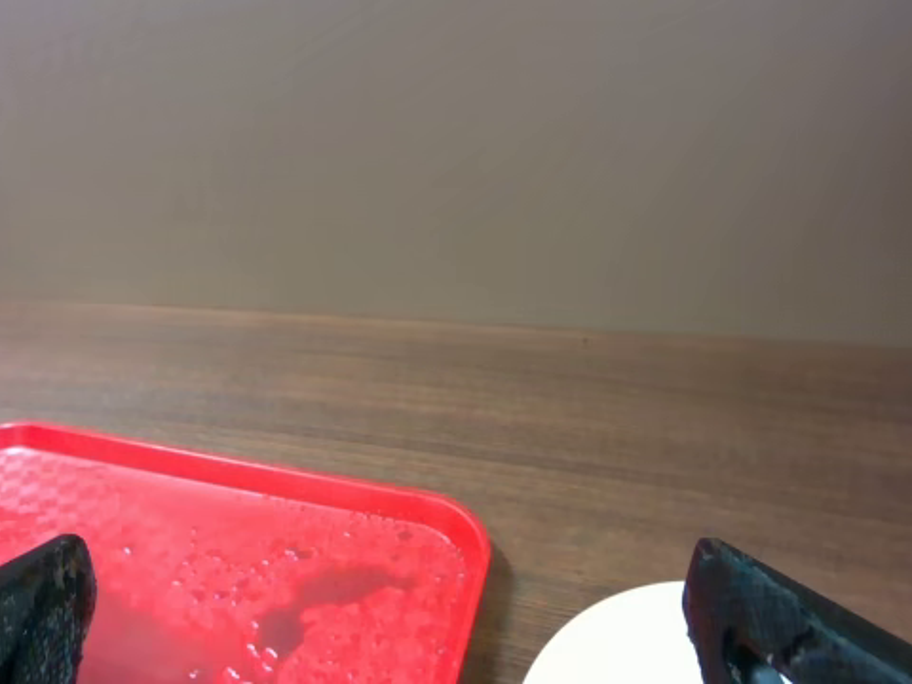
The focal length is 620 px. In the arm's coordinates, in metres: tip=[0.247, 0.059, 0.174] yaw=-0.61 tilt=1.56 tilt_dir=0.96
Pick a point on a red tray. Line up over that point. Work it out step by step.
Red tray: at (287, 576)
Going straight down, the gripper lands: below the picture
Offset right in the picture ≈ -0.068 m
Offset up in the picture ≈ 0.177 m
Picture right, in the arm's axes = (cos(yaw), sin(yaw)) = (cos(-0.61), sin(-0.61)) = (0.820, -0.573)
Picture up, in the arm's axes = (-sin(yaw), cos(yaw)) = (0.573, 0.820)
Move = offset right × picture right + offset up × picture up = -0.068 × (0.820, -0.573) + 0.177 × (0.573, 0.820) = (0.046, 0.184) m
Goal = tip + move = (0.247, 0.059) + (0.046, 0.184) = (0.293, 0.243) m
Distance to move = √(0.046² + 0.184²) = 0.190 m
Lined up to begin with (within 0.02 m)? 0.190 ≥ 0.02, so no
